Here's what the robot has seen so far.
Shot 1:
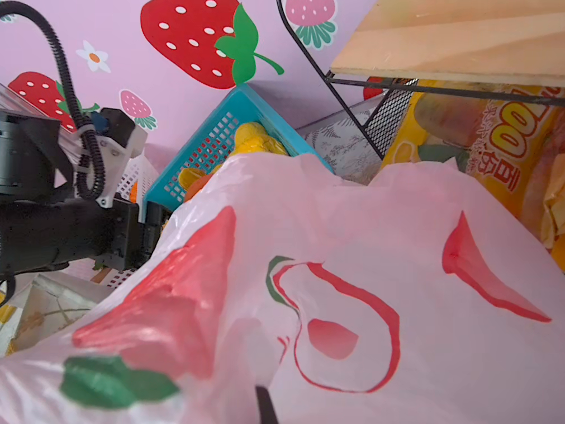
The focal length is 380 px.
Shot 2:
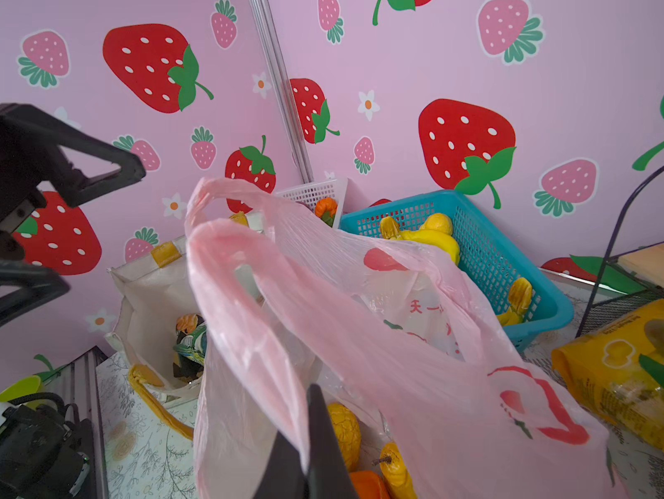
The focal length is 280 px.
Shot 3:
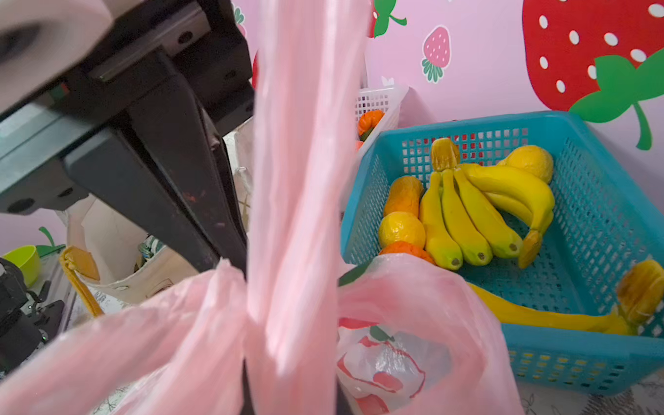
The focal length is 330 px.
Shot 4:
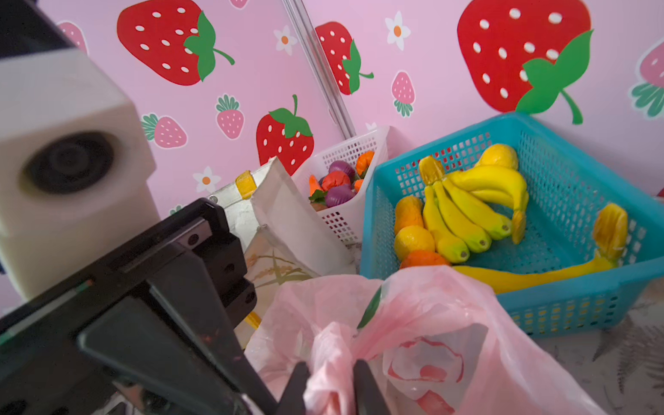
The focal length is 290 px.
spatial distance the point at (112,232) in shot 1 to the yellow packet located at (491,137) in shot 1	316 millimetres
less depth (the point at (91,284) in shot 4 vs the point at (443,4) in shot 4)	The point at (91,284) in shot 4
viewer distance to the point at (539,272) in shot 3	415 millimetres
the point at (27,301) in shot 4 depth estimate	101 millimetres
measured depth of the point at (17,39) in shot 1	629 millimetres
